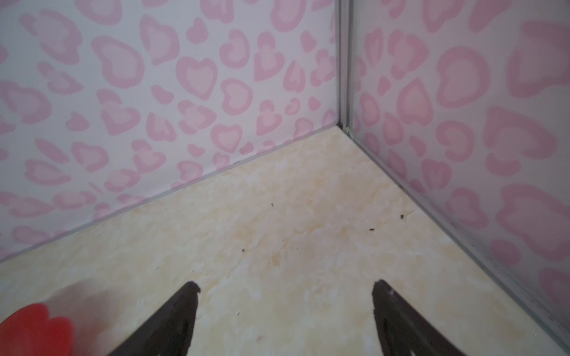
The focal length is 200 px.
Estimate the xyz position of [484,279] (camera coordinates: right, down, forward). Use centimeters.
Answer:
(24.5, 11.6, 24.2)

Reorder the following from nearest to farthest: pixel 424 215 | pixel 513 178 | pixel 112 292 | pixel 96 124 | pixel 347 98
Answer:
pixel 513 178 → pixel 424 215 → pixel 112 292 → pixel 96 124 → pixel 347 98

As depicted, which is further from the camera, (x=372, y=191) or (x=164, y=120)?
(x=164, y=120)

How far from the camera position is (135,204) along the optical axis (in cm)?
48.3

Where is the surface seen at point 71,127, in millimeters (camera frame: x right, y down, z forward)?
(-385, -87, 363)

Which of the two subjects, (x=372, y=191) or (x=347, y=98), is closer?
(x=372, y=191)

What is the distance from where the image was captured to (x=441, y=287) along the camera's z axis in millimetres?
246

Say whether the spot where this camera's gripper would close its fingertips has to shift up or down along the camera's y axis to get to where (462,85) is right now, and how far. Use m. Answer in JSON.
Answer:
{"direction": "up", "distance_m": 0.162}

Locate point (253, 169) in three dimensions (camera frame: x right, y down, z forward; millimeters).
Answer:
(-68, -17, 459)

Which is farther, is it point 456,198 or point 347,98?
point 347,98

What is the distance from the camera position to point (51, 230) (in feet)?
1.522

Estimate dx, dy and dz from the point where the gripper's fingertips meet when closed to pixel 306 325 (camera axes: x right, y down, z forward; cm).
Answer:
(3.1, 12.3, 15.6)

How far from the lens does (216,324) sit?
272 millimetres

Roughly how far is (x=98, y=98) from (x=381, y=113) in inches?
21.00

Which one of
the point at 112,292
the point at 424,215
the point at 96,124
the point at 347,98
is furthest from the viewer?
the point at 347,98

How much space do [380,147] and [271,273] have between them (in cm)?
34.9

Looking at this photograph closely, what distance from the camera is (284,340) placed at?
0.245m

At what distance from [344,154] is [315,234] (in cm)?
18.7

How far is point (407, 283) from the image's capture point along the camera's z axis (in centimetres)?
25.6

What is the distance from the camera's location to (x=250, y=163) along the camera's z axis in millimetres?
475

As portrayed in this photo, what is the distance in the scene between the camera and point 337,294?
0.870 feet

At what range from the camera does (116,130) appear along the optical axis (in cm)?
39.0

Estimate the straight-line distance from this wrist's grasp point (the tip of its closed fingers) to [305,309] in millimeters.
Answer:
203

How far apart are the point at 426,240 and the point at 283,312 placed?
0.723 feet

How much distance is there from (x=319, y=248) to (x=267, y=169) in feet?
0.680

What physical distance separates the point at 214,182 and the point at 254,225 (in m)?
0.160

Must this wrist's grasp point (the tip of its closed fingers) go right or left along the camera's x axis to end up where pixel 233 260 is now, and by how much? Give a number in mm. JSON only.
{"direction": "left", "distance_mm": 81}
